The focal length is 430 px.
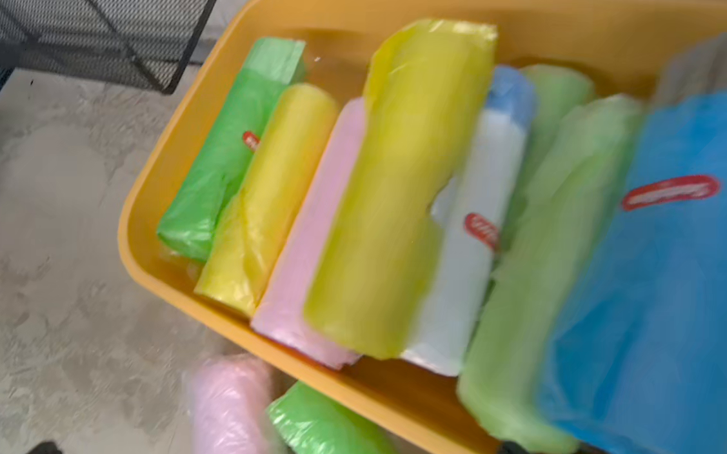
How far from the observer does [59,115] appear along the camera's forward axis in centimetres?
44.1

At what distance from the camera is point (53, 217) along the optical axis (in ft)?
1.248

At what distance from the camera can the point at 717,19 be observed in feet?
0.864

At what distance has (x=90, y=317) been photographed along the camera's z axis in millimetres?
330

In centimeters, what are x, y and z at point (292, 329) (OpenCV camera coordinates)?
(-3.5, 4.6, 20.5)

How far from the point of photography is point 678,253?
0.164m

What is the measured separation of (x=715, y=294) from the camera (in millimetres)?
159

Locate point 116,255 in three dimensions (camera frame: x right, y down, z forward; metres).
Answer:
(-0.221, 0.023, 0.353)

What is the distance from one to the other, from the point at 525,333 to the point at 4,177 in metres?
0.521

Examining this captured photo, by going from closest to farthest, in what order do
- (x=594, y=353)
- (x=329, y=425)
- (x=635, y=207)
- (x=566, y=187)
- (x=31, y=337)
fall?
(x=594, y=353) → (x=635, y=207) → (x=566, y=187) → (x=329, y=425) → (x=31, y=337)

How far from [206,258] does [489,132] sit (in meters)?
0.167

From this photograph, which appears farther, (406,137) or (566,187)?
(566,187)

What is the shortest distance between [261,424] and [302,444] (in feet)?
0.085

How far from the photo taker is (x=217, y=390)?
0.243 meters

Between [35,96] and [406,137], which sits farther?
[35,96]

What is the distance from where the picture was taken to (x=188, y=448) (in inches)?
10.96

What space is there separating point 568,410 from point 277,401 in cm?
14.8

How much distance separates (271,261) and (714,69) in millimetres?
193

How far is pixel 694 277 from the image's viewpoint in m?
0.160

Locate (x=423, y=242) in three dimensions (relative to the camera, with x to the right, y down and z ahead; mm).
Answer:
(22, 6, 188)

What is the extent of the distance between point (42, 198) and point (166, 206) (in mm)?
210

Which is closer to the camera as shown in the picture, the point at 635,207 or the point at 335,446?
the point at 635,207

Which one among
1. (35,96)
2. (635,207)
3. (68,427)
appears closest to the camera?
(635,207)
